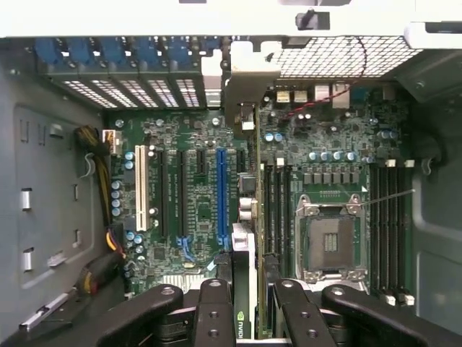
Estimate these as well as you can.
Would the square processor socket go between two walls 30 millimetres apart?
No
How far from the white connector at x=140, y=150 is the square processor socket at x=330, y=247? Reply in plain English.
They're about 224 millimetres apart.
